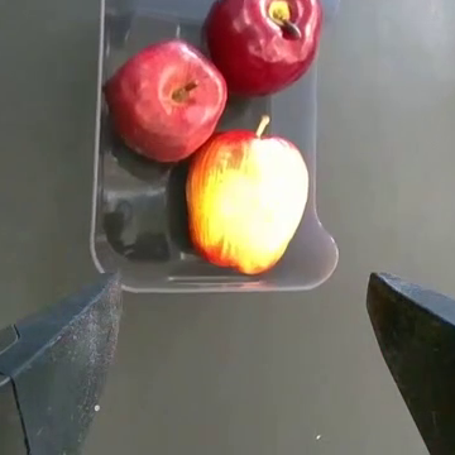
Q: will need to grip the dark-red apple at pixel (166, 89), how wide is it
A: 65 millimeters
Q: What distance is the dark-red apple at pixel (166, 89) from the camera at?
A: 216 millimeters
